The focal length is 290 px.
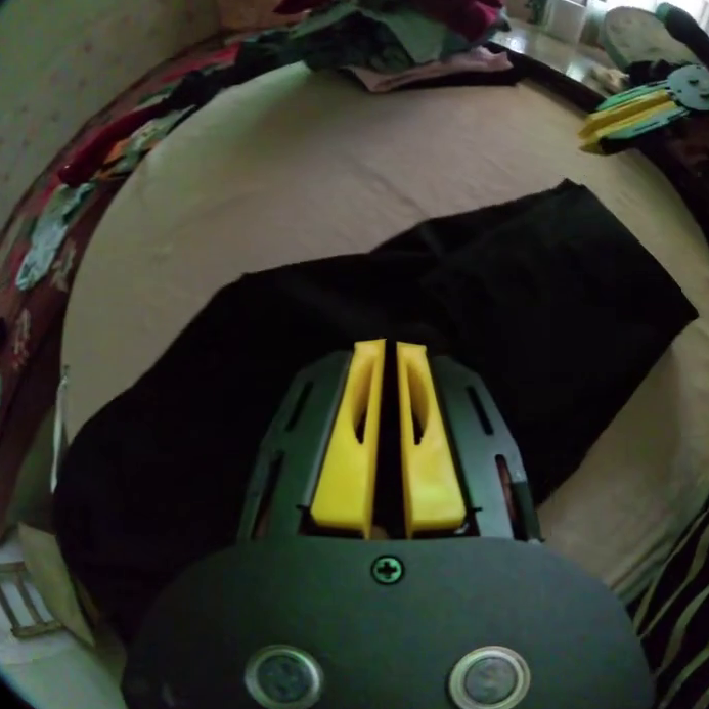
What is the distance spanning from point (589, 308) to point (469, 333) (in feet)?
0.456

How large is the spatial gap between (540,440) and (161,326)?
41.2 centimetres

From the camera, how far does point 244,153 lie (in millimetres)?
378

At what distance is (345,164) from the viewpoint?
1.094ft

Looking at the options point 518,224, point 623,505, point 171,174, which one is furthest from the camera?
point 171,174

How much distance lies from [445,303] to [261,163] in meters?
0.348

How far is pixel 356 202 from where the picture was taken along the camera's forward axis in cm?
31.0

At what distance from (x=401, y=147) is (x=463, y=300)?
0.843ft

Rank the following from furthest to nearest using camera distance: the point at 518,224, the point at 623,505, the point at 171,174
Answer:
the point at 171,174 → the point at 518,224 → the point at 623,505

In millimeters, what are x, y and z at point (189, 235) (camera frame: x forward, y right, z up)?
(341, -228, 157)

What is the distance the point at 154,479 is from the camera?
0.237 m

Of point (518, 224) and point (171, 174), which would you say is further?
point (171, 174)

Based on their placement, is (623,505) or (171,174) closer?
(623,505)

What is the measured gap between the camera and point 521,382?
0.688ft

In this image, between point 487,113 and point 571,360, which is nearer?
point 571,360

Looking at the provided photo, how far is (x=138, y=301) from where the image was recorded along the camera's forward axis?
0.326 m

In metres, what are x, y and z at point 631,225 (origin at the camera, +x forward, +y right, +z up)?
(0.248, 0.373, 0.179)

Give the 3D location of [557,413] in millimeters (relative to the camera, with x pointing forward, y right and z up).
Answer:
(201, 169, -52)

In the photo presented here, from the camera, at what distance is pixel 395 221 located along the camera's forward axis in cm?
29.4

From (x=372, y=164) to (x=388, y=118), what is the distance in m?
0.126

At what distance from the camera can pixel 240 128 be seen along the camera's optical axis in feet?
1.340

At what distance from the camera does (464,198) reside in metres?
0.291

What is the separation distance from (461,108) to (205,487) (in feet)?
2.033
